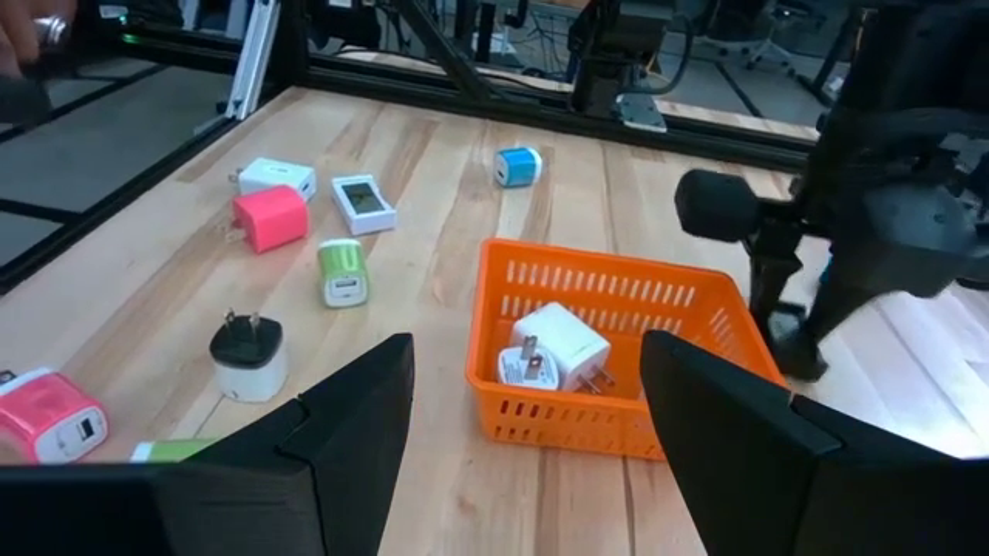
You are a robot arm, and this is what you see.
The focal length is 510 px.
Looking at the image, the white adapter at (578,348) is positioned relative to the green-and-white charger in this vertical direction: down.
Horizontally in the image, the white adapter is, relative to the green-and-white charger, to the right.
Horizontal move in the image needed to bring the white adapter to the pink block at (269,210): left.
